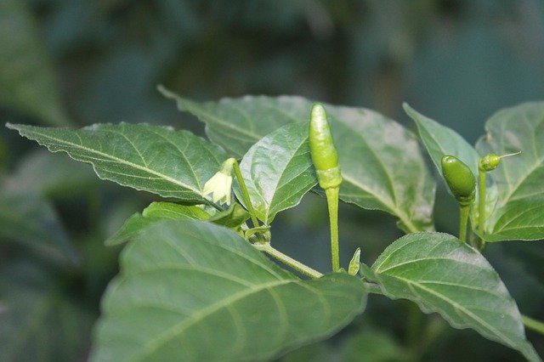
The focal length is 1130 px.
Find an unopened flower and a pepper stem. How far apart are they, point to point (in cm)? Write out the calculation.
Unopened flower: pixel (221, 183), depth ~ 32.1 cm
Pepper stem: pixel (333, 225), depth ~ 31.9 cm
Offset in the image plane ~ 3.4 cm
Depth offset = 32.1 - 31.9 = 0.2 cm
Distance = sqrt(offset in the image plane**2 + depth offset**2) = sqrt(3.4**2 + 0.2**2) = 3.4 cm
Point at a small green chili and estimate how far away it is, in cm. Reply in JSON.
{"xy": [327, 172], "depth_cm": 32.1}
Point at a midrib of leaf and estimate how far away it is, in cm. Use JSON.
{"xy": [114, 159], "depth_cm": 33.0}
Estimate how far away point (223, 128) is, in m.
0.405
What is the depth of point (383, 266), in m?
0.325
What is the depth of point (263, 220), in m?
0.332
